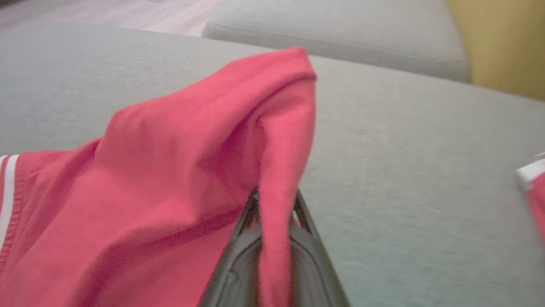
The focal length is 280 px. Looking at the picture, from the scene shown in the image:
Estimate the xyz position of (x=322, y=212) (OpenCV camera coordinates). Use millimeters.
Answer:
(35, 41, 189)

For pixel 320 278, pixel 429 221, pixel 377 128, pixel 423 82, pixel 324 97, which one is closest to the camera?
pixel 320 278

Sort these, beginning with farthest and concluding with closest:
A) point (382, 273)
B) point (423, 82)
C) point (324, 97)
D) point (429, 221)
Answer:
point (423, 82)
point (324, 97)
point (429, 221)
point (382, 273)

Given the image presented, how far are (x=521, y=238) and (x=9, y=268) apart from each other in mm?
316

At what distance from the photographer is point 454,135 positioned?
10.08 inches

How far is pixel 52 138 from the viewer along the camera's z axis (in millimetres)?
237

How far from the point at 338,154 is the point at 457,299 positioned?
0.12m

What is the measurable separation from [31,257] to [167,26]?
5.176 feet

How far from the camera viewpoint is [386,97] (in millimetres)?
301

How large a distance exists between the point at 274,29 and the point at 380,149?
0.41m

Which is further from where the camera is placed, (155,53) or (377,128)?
(155,53)

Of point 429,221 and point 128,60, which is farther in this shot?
point 128,60

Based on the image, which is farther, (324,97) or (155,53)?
(155,53)

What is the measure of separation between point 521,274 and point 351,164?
0.13 metres

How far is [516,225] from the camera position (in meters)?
0.19

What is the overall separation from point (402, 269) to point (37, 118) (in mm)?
335

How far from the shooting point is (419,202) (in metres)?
0.20

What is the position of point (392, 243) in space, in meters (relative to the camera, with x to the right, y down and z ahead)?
(0.078, 0.058, 0.174)

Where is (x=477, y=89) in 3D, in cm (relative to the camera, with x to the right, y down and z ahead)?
(25.5, -8.0, 34.3)

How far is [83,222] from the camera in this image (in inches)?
5.41

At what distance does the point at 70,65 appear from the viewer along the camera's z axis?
1.107 ft

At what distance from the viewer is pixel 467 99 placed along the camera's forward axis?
1.043 feet

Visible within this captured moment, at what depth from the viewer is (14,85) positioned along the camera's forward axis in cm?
30.4
